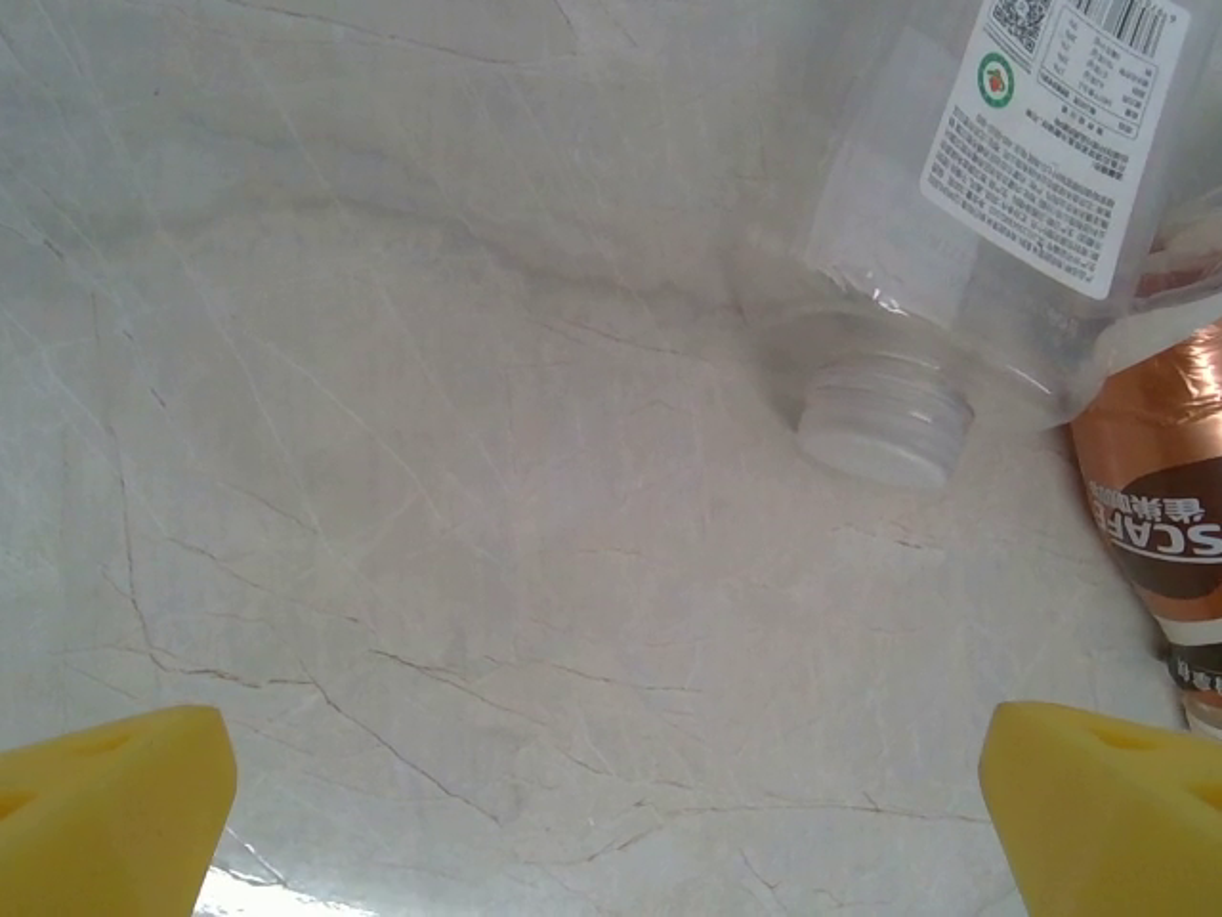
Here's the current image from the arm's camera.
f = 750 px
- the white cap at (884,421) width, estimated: 0.04 metres
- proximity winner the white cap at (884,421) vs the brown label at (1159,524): the white cap
